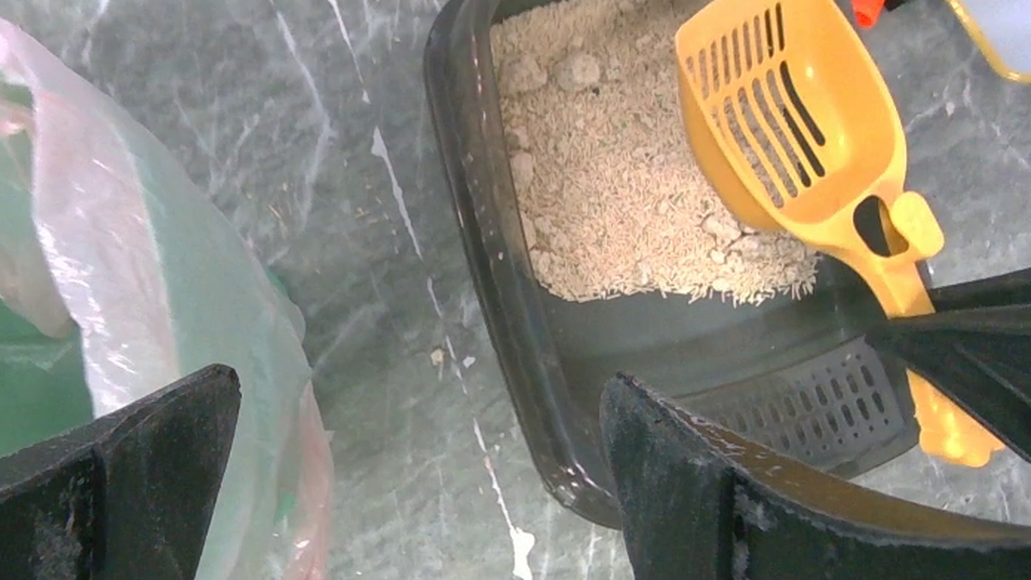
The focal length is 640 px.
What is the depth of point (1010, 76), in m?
0.439
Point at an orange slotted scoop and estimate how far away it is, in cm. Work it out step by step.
Pixel: (791, 113)
Opposite edges: (726, 203), (897, 117)
Size in pixels = √((897 − 726)² + (203 − 117)²) = 191 px
Real size ≈ 8.8 cm
Depth = focal length × real size ÷ size in pixels = 640 × 8.8 ÷ 191 = 29.5 cm
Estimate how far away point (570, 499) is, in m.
0.360
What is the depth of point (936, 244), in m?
0.257
